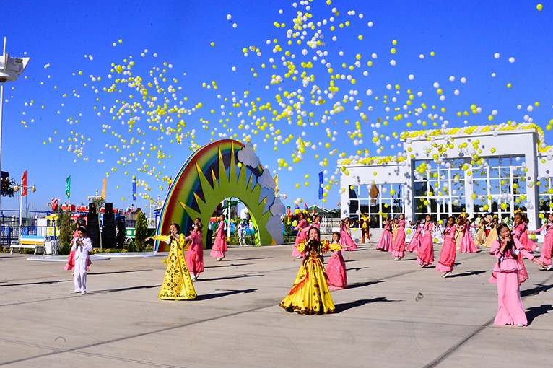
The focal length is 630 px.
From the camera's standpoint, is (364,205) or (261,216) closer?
(261,216)

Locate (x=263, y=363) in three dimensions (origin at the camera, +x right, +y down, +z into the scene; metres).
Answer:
(-0.15, 1.94, 6.94)

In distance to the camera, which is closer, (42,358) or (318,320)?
(42,358)

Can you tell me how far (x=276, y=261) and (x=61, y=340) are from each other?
633 inches

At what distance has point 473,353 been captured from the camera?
764 cm

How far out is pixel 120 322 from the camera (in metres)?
9.44

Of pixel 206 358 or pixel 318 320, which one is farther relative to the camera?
pixel 318 320

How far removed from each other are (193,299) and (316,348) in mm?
4999

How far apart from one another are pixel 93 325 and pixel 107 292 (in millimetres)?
4456

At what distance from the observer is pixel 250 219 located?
45.3m

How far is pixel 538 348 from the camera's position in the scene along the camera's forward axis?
8.03 m

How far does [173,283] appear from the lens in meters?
12.2

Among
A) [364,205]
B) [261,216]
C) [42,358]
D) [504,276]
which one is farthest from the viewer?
[364,205]

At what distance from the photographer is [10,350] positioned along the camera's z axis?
726 cm

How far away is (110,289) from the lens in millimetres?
14034

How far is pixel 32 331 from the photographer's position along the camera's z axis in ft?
28.0

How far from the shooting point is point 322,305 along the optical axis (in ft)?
34.9

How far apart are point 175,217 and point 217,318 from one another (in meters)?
18.1

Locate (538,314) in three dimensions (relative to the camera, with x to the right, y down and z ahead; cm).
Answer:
(423, 212, 1086)

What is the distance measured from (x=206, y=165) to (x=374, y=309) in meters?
19.5

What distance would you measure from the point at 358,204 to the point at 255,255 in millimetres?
24384

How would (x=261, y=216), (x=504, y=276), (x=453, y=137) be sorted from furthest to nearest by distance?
(x=453, y=137) > (x=261, y=216) > (x=504, y=276)

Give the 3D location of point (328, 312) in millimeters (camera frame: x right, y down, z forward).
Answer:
(857, 2136, 10789)
